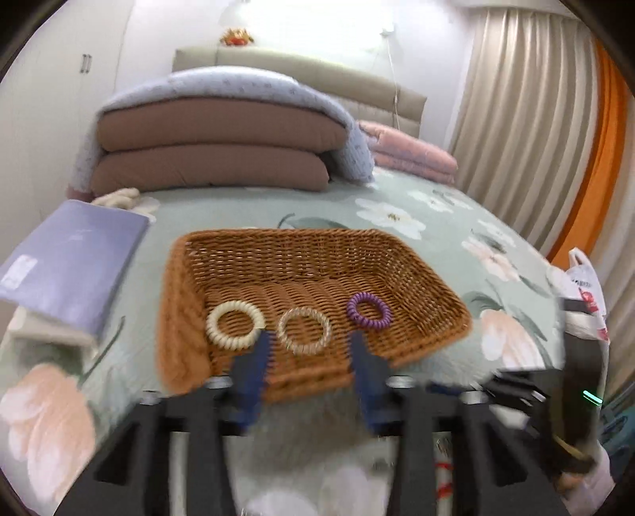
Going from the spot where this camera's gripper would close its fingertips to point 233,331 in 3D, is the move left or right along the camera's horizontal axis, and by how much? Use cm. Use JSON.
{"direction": "left", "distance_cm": 7.4}

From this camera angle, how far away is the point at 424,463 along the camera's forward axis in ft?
0.15

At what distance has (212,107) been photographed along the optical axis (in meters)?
0.41

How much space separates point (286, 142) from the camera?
20.90 inches

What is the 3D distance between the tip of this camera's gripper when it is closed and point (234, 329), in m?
0.12

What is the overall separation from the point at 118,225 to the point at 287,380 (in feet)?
1.16

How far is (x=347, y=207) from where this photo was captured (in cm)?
56.7

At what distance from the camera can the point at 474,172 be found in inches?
64.86

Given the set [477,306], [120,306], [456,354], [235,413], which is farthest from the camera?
[477,306]

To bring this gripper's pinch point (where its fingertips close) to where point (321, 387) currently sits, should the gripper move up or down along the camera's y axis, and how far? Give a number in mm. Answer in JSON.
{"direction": "down", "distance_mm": 37}

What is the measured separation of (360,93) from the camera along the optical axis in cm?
137.5

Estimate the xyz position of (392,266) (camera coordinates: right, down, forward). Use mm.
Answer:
(109, -7, 324)

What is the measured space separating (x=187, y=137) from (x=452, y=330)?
0.58 metres

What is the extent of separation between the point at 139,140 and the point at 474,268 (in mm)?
802

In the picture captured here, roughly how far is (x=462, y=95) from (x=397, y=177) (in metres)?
1.66

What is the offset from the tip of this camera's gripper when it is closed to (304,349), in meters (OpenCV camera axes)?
(-0.007, 0.034, 0.077)

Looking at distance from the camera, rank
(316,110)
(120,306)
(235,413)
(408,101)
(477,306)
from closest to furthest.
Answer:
(235,413) < (120,306) < (477,306) < (316,110) < (408,101)

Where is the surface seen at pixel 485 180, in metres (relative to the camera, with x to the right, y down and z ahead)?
(1.402, -0.743, 1.527)

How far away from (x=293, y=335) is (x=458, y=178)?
2272 mm

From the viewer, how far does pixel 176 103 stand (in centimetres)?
37.3

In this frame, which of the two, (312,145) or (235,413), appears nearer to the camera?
(235,413)

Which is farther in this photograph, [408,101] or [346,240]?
[408,101]

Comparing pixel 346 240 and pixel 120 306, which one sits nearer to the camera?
pixel 120 306

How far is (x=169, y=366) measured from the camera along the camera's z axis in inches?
4.85

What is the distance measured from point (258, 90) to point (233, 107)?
0.231 ft

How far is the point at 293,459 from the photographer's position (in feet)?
0.48

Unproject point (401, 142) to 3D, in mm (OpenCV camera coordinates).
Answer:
(467, -682, 1108)
